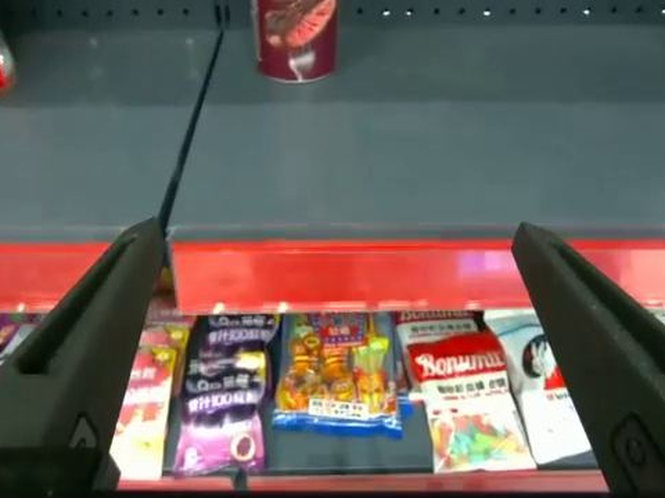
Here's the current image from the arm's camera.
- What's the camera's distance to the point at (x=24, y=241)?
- approx. 236mm
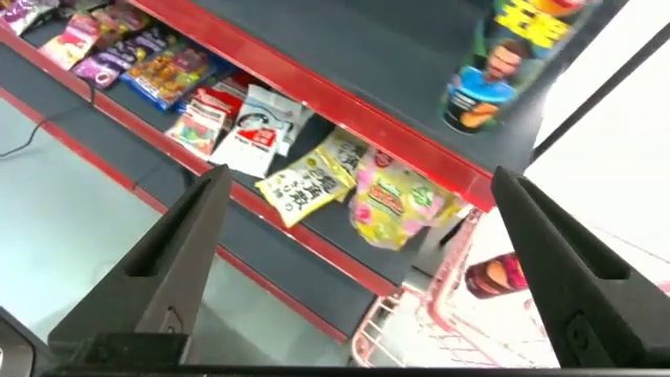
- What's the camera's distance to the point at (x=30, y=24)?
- approx. 901mm
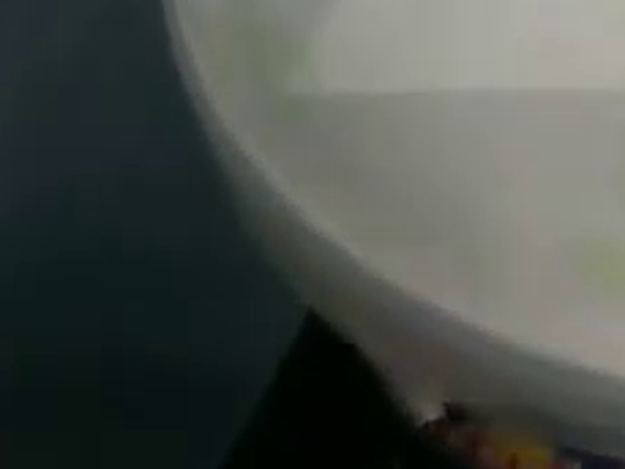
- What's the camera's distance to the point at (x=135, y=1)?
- approx. 341mm
